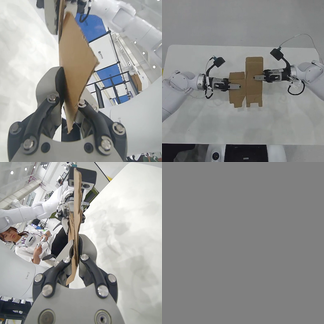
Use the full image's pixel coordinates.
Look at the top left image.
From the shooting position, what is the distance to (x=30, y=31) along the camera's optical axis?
387mm

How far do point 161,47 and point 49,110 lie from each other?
0.538 metres

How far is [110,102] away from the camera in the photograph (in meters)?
4.889

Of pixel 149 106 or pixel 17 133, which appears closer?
pixel 17 133

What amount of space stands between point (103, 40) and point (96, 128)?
3.546 metres

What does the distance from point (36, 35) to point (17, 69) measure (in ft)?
0.757

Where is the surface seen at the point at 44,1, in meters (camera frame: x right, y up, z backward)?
(-0.056, 0.128, -0.146)

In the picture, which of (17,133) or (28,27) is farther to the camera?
(28,27)

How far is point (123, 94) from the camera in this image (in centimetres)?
419.4

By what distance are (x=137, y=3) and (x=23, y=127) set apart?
6.947 metres

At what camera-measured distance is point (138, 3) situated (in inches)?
197.18

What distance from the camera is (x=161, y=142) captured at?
33.9cm

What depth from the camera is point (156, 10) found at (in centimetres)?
438.4

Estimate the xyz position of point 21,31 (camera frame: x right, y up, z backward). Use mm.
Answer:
(-215, 177, -330)

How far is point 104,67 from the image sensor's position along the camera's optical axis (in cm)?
390.5

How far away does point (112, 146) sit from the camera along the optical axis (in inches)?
2.42
